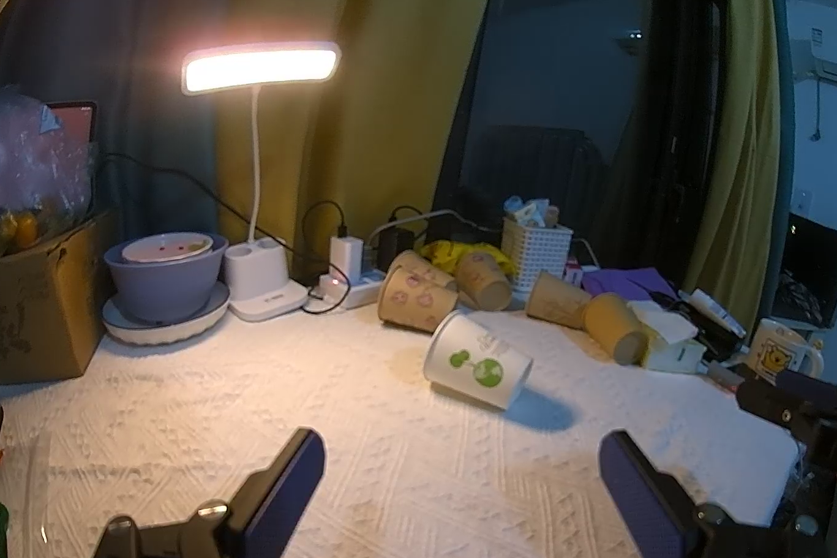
Does moving the brown cup at <412, 301> leftward, as the camera sees it, eat into the gap between it and the desk lamp?
Answer:
Yes
Suppose two copies of the desk lamp slid sideways at the same speed in opposite directions. Which way, right or left, is the one that exits the photo last going?
Answer:
Right
Tearing strips off a print of this image starting at its bottom, which of the desk lamp or the white cup at <466, 359> is torn away first?
Answer:
The white cup
Which side of the plate at <194, 326> would you tap to send it away from the middle of the picture, right or left?
Answer:
Right
